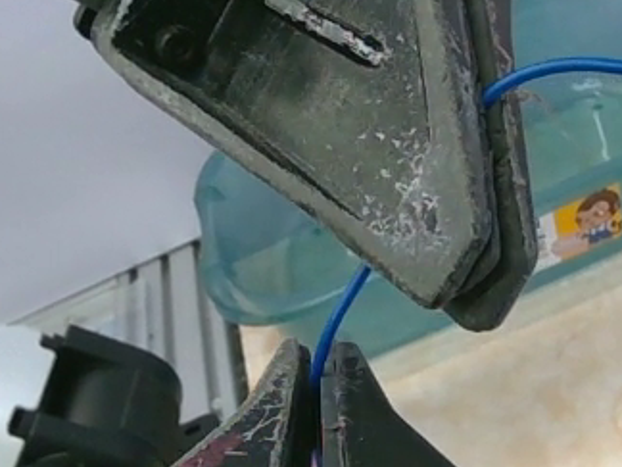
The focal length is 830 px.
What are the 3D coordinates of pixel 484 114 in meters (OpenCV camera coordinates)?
(0.023, -0.016, 0.109)

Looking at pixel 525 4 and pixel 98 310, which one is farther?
pixel 98 310

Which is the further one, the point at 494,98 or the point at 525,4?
the point at 525,4

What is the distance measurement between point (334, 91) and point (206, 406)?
0.457 m

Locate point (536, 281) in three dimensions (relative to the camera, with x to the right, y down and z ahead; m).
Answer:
(0.137, 0.029, 0.497)

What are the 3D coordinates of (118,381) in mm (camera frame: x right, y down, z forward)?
(-88, 68, 386)

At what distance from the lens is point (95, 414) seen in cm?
37.0

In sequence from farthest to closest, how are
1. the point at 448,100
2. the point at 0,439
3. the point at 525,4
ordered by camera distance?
the point at 525,4 > the point at 0,439 > the point at 448,100

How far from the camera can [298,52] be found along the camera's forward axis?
0.430 ft

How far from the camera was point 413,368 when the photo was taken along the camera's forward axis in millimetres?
505

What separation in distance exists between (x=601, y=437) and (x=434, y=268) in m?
0.358

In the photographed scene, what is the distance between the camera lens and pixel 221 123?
0.432ft

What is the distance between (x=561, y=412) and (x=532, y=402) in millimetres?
18

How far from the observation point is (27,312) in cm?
72.7

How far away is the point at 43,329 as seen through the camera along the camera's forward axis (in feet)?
2.298

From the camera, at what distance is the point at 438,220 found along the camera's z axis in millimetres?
101

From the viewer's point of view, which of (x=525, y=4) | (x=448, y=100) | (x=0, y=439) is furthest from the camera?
(x=525, y=4)

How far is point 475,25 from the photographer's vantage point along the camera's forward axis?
0.118 metres

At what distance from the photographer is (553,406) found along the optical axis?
44.3 cm

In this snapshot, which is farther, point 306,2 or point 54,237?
point 54,237

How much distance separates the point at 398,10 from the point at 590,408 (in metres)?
0.364

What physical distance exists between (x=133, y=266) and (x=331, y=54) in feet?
2.024

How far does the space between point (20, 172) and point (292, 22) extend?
0.572m
